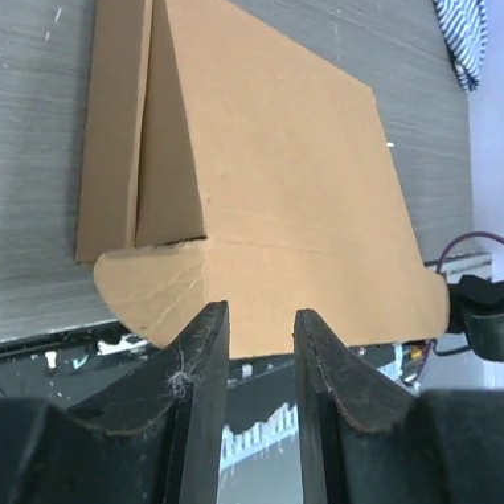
Depth reading at the cardboard at pixel (241, 183)?
(A) 48.0 cm
(B) 29.2 cm
(C) 17.8 cm
(D) 10.8 cm
Answer: B
lateral delta fingertips to the cardboard at pixel (241, 183)
Give it in centimetres.
Answer: Left: 1.1 cm
